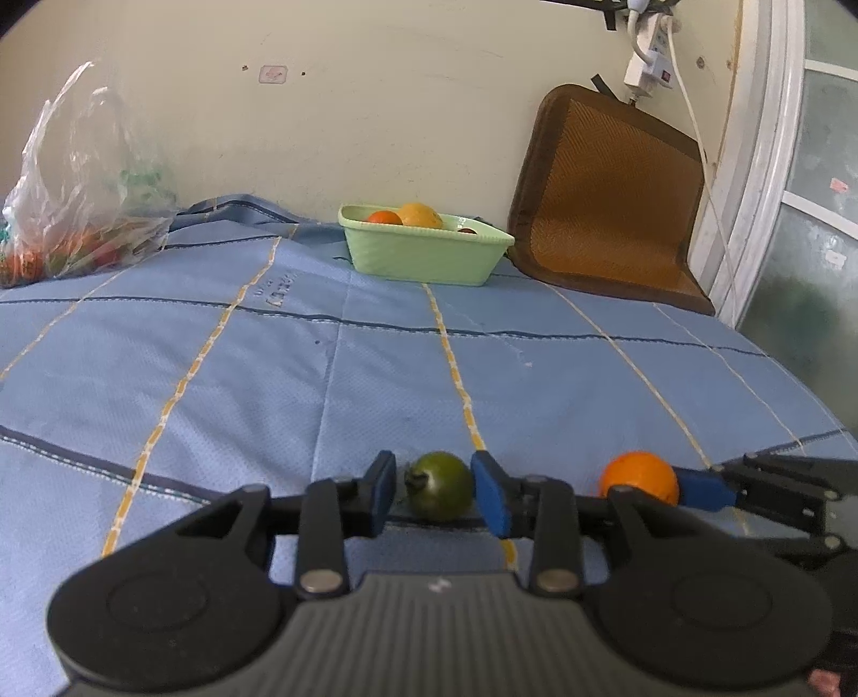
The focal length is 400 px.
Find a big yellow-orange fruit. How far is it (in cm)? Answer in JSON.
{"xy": [415, 214], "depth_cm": 42.9}
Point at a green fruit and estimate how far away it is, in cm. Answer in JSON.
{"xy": [439, 482], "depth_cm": 13.9}
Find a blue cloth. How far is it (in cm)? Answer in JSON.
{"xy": [317, 369], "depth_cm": 22.0}
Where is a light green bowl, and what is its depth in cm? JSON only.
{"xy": [400, 252], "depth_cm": 34.7}
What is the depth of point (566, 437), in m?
0.21
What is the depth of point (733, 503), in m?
0.15
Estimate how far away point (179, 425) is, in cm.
15.9
